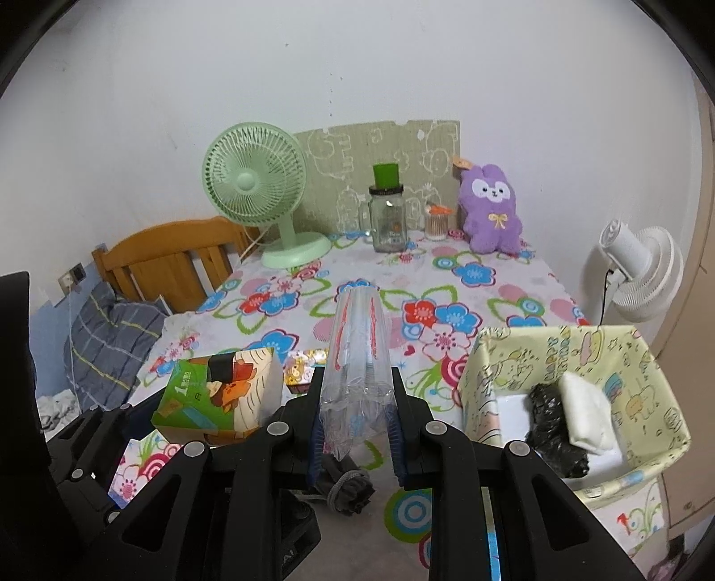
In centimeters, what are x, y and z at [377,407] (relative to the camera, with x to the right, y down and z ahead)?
(0.8, 3.5, 9.1)

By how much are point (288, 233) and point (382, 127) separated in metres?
0.34

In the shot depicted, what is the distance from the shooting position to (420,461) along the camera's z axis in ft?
0.23

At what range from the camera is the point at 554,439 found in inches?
6.97

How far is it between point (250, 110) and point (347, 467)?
0.77 metres

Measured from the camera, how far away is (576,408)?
0.565 ft

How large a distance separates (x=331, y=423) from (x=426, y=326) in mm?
307

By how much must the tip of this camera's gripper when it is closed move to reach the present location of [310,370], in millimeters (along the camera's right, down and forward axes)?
(-52, 37, 178)

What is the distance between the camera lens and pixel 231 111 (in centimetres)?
54.2

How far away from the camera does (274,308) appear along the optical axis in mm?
467

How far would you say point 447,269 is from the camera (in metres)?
0.50

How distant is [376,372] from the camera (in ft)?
0.34

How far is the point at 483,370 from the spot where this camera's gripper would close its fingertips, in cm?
10.8

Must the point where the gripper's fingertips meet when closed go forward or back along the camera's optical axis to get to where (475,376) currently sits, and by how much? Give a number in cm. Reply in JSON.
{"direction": "forward", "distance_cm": 7.2}

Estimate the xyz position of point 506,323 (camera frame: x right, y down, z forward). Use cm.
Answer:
(21.8, 2.4, 35.6)

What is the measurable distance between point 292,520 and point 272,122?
75.3 centimetres

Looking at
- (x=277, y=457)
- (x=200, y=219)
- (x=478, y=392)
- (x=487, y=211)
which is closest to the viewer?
(x=277, y=457)

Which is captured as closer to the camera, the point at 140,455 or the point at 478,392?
the point at 478,392

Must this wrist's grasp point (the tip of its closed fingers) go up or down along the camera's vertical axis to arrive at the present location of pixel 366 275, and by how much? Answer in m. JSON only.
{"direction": "up", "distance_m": 0.095}

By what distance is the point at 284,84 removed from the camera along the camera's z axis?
49.8cm

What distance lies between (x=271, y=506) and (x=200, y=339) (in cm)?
44.2

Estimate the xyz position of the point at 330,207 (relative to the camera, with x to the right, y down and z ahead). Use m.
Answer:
(-0.066, -0.258, 0.687)

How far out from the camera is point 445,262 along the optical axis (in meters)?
0.52

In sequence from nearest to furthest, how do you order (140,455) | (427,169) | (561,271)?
(140,455)
(427,169)
(561,271)

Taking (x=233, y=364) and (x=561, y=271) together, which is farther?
(x=561, y=271)

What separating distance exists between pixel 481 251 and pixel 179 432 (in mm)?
581

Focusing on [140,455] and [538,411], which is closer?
[538,411]
